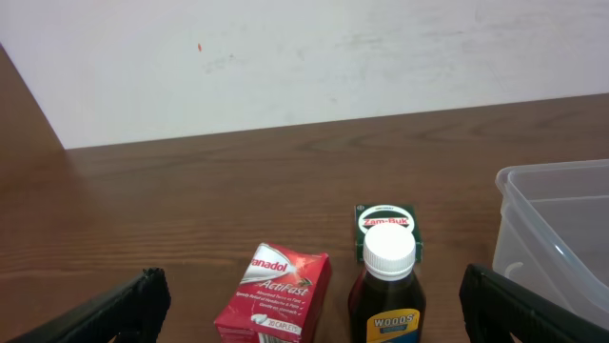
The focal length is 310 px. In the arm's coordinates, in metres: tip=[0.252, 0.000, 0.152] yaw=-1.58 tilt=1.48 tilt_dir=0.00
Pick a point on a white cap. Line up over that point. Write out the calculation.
White cap: pixel (390, 251)
Where the gripper would land: below the picture
Error right in the picture ≈ 0.043 m
Error up in the picture ≈ 0.063 m
Picture right, in the arm's axes = (cos(yaw), sin(yaw)) = (cos(-1.58), sin(-1.58)) = (-0.009, -1.000)
Picture up, in the arm's axes = (-sin(yaw), cos(yaw)) = (1.000, -0.009)
Move = error right * picture right + error up * picture up = 0.043 * (-0.009, -1.000) + 0.063 * (1.000, -0.009) = (0.063, -0.044) m
New position = tip + move = (0.252, 0.000) + (0.063, -0.044) = (0.315, -0.044) m
Length of the move = sqrt(0.063^2 + (-0.044)^2) = 0.077 m
Lined up before moving (within 0.02 m)? 0.077 >= 0.02, so no
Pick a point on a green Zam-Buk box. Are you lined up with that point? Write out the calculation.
Green Zam-Buk box: pixel (373, 214)
Where the gripper would land: below the picture
Error right in the picture ≈ 0.059 m
Error up in the picture ≈ 0.194 m
Picture right, in the arm's axes = (cos(yaw), sin(yaw)) = (cos(-1.58), sin(-1.58)) = (-0.009, -1.000)
Picture up, in the arm's axes = (-sin(yaw), cos(yaw)) = (1.000, -0.009)
Move = error right * picture right + error up * picture up = 0.059 * (-0.009, -1.000) + 0.194 * (1.000, -0.009) = (0.193, -0.061) m
New position = tip + move = (0.252, 0.000) + (0.193, -0.061) = (0.445, -0.061) m
Length of the move = sqrt(0.193^2 + (-0.061)^2) = 0.202 m
Lined up (within 0.02 m)? 0.202 >= 0.02, so no
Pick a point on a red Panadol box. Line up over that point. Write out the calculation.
Red Panadol box: pixel (271, 312)
Where the gripper would land: below the picture
Error right in the picture ≈ -0.039 m
Error up in the picture ≈ 0.082 m
Picture right, in the arm's axes = (cos(yaw), sin(yaw)) = (cos(-1.58), sin(-1.58)) = (-0.009, -1.000)
Picture up, in the arm's axes = (-sin(yaw), cos(yaw)) = (1.000, -0.009)
Move = error right * picture right + error up * picture up = -0.039 * (-0.009, -1.000) + 0.082 * (1.000, -0.009) = (0.082, 0.038) m
New position = tip + move = (0.252, 0.000) + (0.082, 0.038) = (0.334, 0.038) m
Length of the move = sqrt(0.082^2 + 0.038^2) = 0.090 m
Lined up before moving (within 0.02 m)? 0.090 >= 0.02, so no
